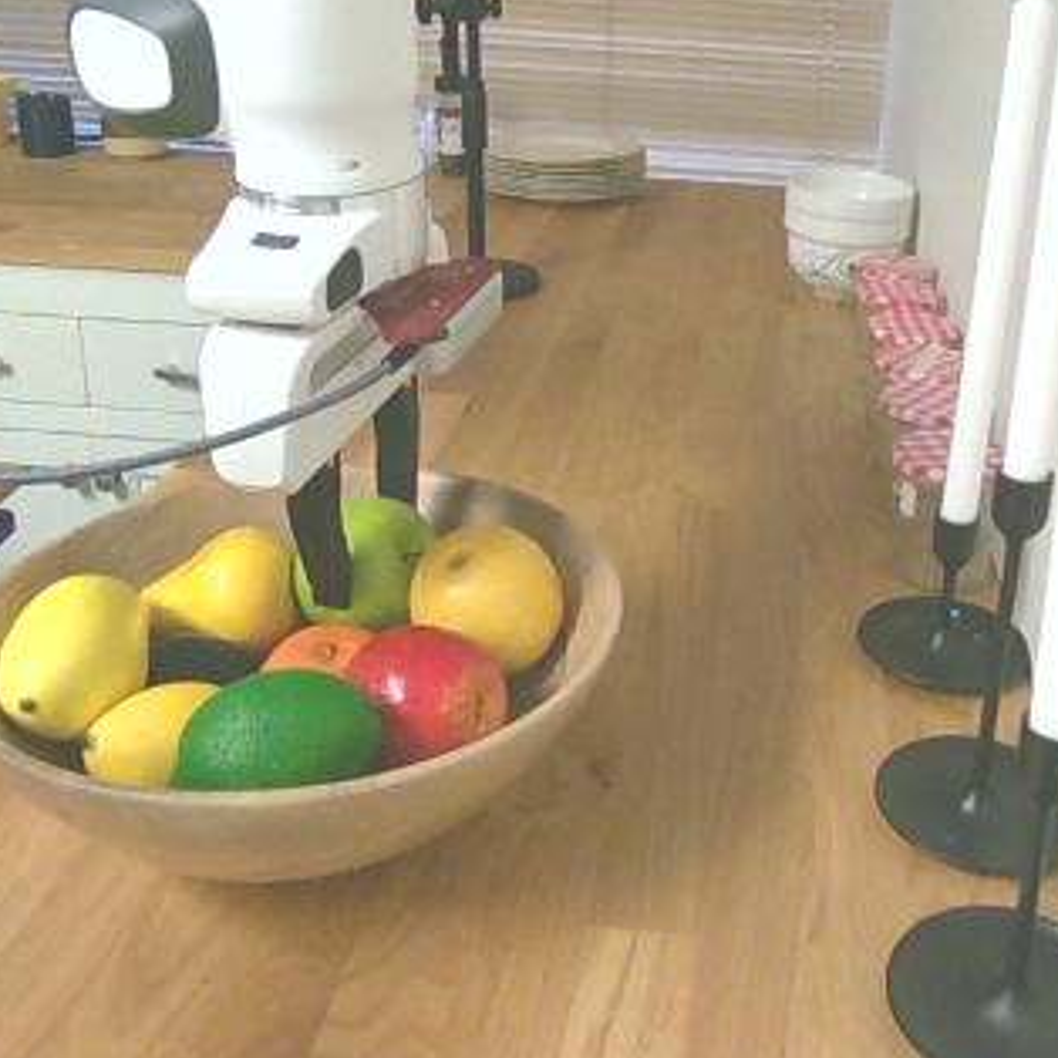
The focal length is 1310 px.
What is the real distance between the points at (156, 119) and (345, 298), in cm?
12.1
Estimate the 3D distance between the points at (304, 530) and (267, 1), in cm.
25.4
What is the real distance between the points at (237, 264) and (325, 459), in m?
0.111
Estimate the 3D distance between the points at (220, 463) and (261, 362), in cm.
5.3
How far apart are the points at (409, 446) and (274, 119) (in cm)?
21.7
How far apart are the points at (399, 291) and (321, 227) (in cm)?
6.4
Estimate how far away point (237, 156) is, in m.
0.598
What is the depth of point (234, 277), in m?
0.558
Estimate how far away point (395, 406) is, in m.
0.709
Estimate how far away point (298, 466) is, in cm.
58.6
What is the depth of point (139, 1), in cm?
57.2
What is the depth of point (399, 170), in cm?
59.7
